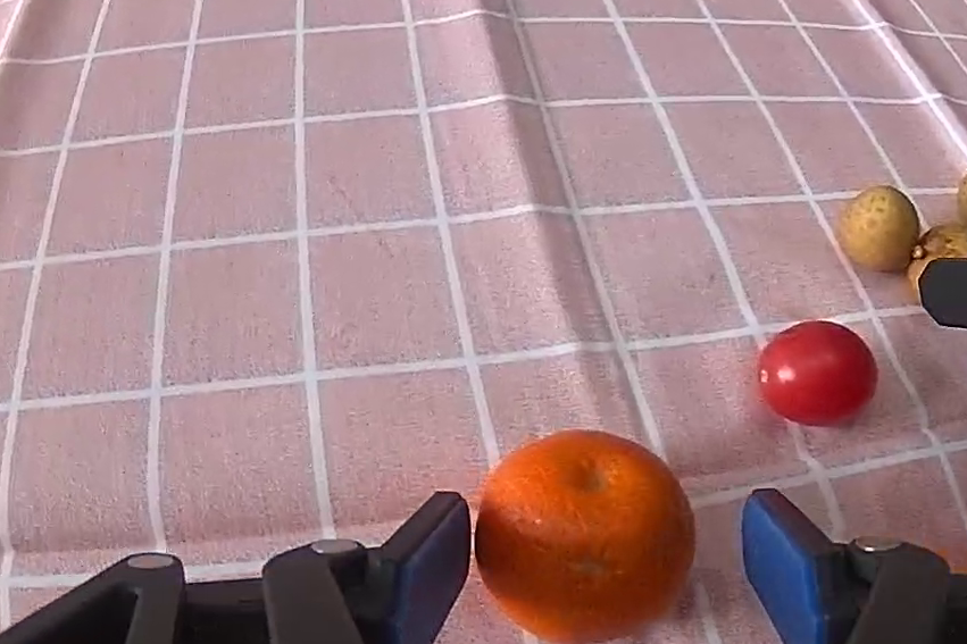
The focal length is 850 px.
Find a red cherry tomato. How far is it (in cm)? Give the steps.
Pixel: (819, 371)
Edge pixels: (818, 322), (818, 425)
Apparent size = 425 - 322 = 103 px
Real size: about 2.6 cm
Distance from the camera = focal length * real size / apparent size = 850 * 2.6 / 103 = 21.5 cm
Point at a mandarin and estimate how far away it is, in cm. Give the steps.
Pixel: (586, 530)
Edge pixels: (584, 431), (584, 643)
Apparent size = 643 - 431 = 212 px
Real size: about 4.1 cm
Distance from the camera = focal length * real size / apparent size = 850 * 4.1 / 212 = 16.4 cm
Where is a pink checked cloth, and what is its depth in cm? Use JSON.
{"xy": [201, 212], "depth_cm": 22.0}
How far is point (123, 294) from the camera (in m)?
0.199
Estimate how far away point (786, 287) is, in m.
0.243
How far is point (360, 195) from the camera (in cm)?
23.4
